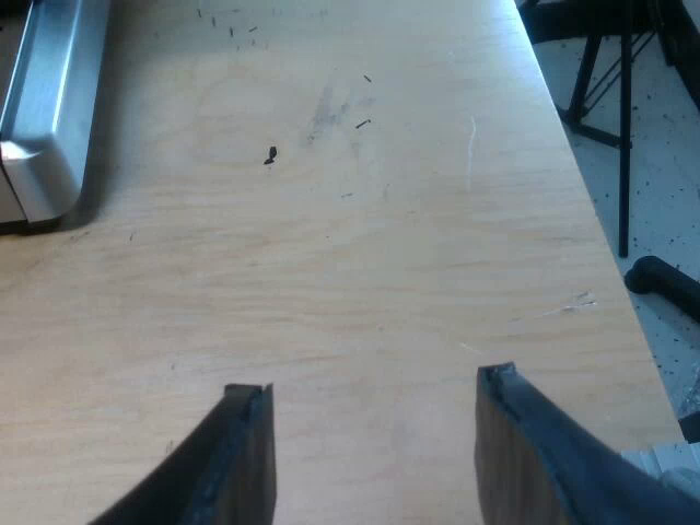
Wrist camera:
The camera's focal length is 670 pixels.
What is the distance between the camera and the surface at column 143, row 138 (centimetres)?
39cm
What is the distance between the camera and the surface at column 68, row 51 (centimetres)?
35cm
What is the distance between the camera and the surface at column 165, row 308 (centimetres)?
33cm
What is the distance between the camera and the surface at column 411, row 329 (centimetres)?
31cm
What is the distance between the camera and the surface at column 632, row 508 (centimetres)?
7cm
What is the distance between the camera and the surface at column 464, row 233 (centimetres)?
34cm
